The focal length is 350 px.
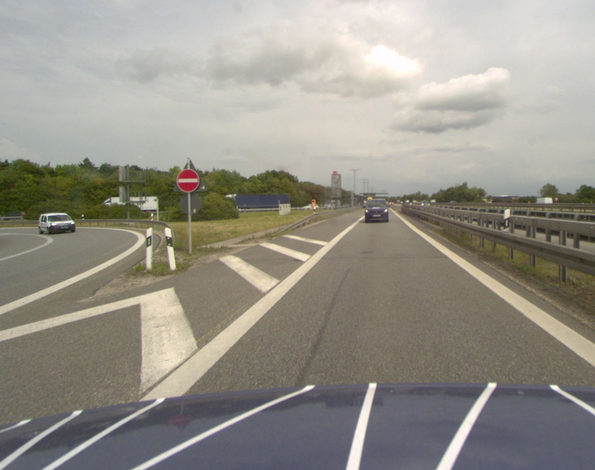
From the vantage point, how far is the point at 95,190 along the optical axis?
267ft

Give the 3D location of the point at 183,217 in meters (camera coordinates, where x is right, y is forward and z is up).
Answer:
(-12.99, 46.86, 2.22)

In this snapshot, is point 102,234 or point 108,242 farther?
point 102,234

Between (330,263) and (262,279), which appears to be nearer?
(262,279)

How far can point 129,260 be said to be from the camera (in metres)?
13.3

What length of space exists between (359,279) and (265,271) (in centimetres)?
263

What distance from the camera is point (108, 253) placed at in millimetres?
16179

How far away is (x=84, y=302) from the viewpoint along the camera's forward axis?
751 centimetres

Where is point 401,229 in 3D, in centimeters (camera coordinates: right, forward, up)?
(604, 1927, 27)

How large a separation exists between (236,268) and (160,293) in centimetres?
254

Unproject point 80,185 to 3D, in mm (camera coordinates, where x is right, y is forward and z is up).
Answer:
(-41562, 81492, 10403)

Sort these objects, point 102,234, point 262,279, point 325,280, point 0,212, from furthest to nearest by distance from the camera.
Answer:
point 0,212 > point 102,234 > point 262,279 > point 325,280

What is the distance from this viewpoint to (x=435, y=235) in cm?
1579

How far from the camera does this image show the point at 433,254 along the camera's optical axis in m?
10.2

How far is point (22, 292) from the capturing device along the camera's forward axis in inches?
362

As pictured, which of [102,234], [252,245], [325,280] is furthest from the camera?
[102,234]

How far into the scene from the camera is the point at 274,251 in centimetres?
1282

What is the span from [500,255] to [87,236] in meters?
28.1

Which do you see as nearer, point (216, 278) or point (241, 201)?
point (216, 278)

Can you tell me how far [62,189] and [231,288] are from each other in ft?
282

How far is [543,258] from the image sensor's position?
18.7ft

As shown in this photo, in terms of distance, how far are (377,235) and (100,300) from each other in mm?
12116

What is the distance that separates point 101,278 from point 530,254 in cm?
999
